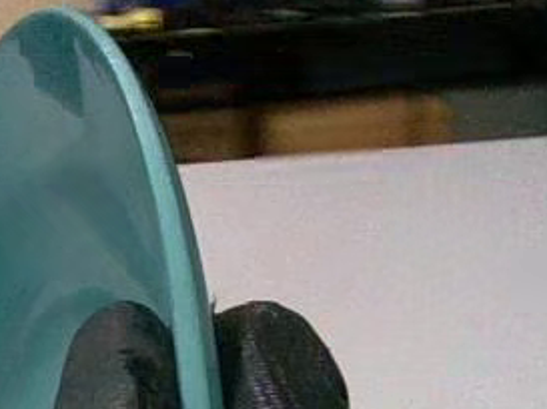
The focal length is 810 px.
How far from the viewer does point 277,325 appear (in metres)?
0.085

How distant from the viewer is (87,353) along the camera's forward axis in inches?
2.98

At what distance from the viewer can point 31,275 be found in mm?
178

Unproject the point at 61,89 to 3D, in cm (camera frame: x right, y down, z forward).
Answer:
(-3.8, -2.0, 14.3)

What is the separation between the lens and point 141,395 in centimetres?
6.8

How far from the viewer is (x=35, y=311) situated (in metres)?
0.180

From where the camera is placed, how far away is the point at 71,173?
0.152 m

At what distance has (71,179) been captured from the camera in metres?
0.153

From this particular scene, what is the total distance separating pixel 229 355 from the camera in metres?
0.081

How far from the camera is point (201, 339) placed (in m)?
0.074
